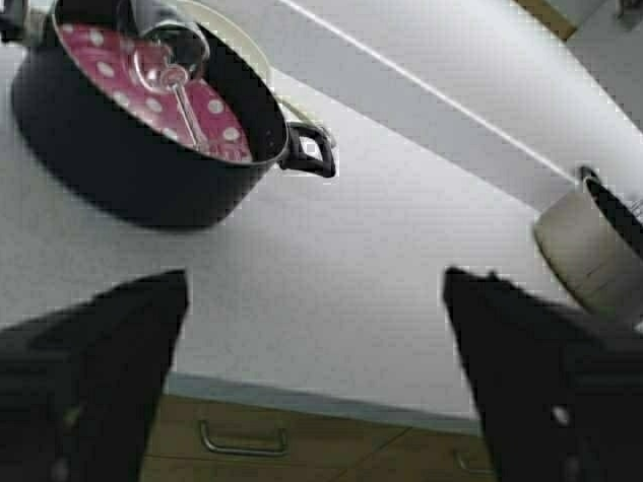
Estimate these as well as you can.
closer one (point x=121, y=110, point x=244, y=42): point x=121, y=110
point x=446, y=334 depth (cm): 77.5
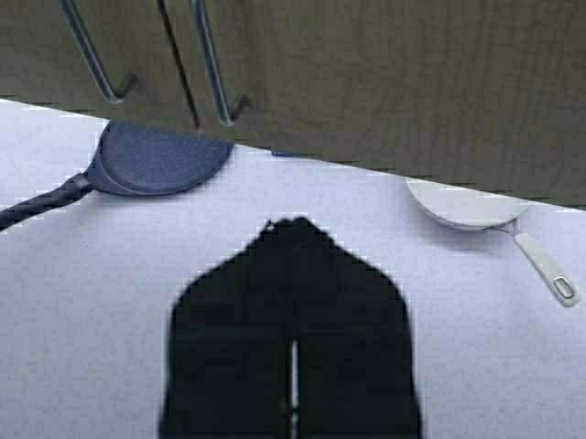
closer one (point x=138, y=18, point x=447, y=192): point x=138, y=18
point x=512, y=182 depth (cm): 36.0
